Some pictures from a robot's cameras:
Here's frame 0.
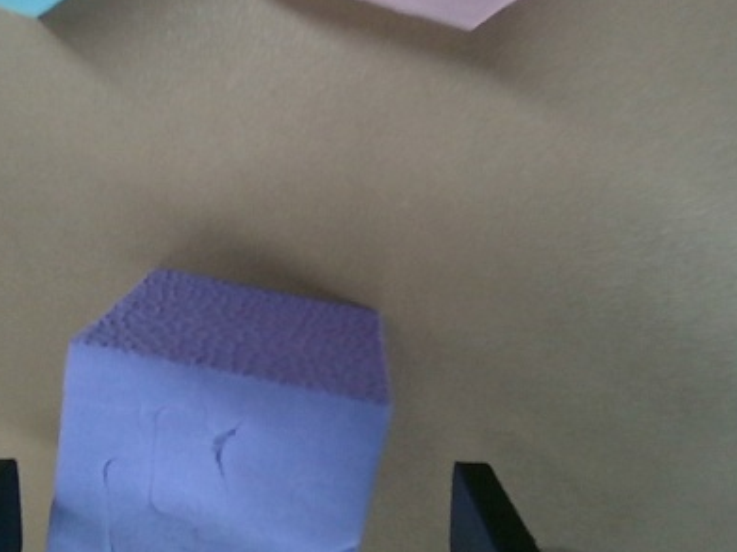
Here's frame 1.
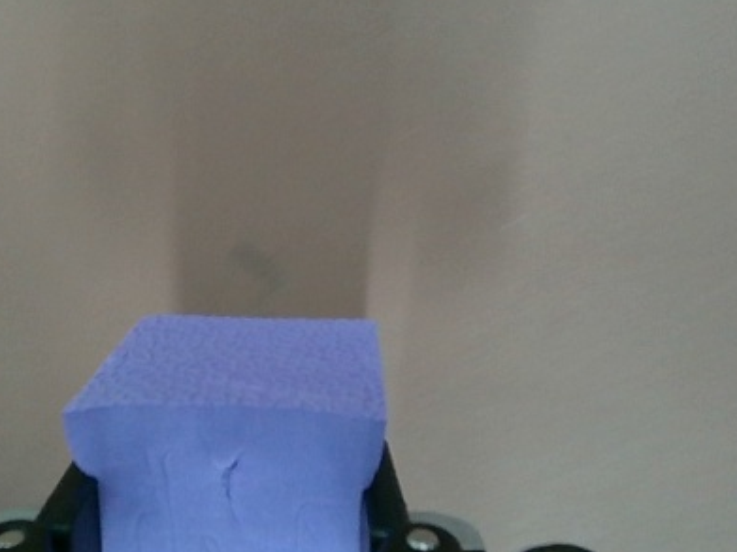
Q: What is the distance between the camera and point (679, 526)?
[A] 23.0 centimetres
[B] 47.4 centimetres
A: A
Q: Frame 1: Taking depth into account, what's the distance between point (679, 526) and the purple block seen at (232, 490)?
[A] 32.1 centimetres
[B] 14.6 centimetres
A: B
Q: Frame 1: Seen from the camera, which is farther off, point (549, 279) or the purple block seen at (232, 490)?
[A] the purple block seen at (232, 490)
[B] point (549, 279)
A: B
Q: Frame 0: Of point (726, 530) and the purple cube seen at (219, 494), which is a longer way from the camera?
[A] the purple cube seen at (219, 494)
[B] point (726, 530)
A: B
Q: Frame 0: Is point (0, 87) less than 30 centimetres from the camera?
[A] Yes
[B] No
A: A
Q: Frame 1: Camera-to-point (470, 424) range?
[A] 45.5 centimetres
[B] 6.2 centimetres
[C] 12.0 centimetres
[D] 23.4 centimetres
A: D
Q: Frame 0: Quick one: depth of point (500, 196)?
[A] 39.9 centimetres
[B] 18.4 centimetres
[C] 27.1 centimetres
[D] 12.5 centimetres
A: B
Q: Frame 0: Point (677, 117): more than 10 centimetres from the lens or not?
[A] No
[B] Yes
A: B
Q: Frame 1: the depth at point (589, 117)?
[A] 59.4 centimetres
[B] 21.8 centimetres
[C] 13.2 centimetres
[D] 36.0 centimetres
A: B
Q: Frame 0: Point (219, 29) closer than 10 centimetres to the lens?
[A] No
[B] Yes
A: A
